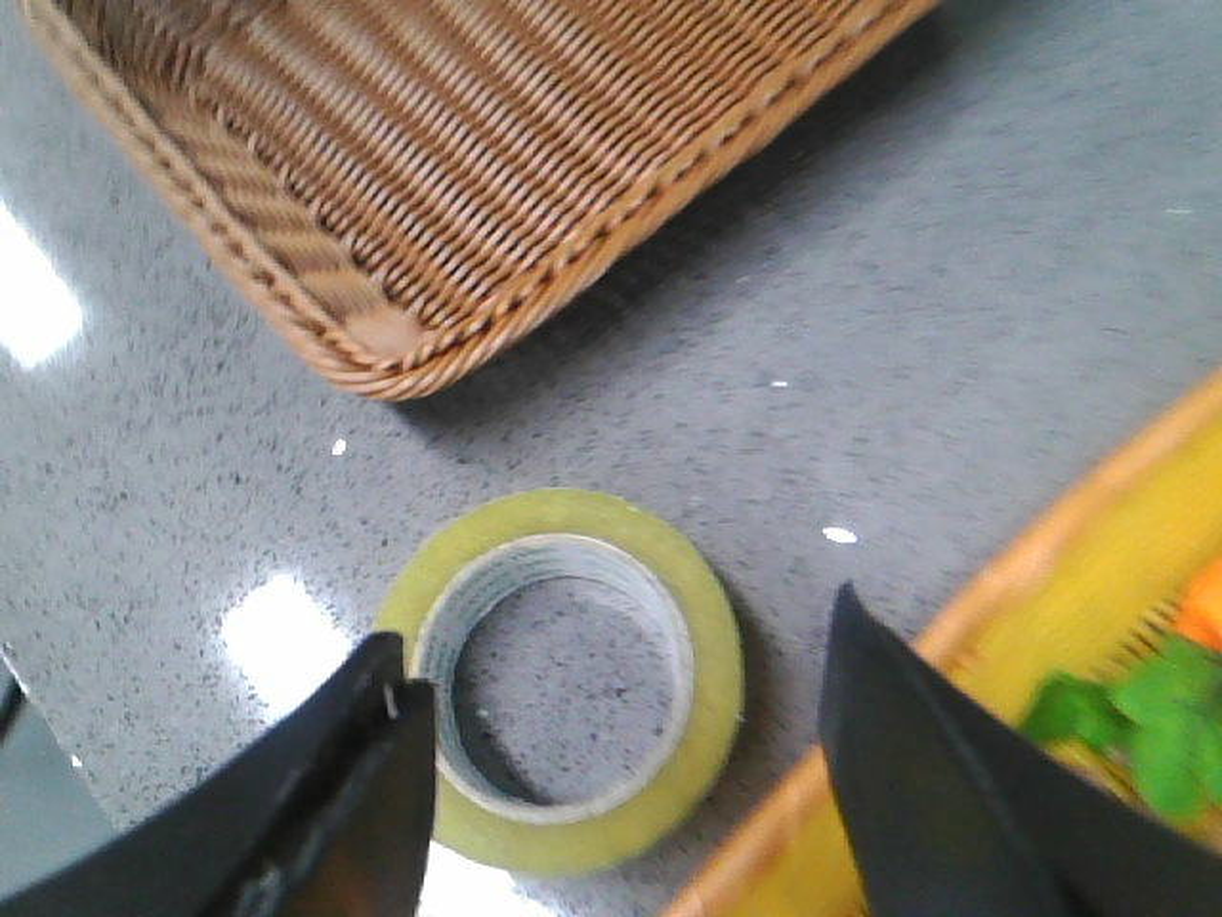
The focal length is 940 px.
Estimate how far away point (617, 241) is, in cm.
29.5
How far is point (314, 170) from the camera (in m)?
0.370
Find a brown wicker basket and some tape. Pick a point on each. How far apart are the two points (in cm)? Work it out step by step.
Brown wicker basket: pixel (409, 172), depth ≈ 37.0 cm
Tape: pixel (537, 535), depth ≈ 28.6 cm
Gap in the image plane ≈ 14.5 cm
Depth gap = 37.0 − 28.6 = 8.4 cm
Straight-line distance = √(gap in the image plane² + depth gap²) = √(14.5² + 8.4²) = 16.8 cm
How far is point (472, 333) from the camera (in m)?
0.287
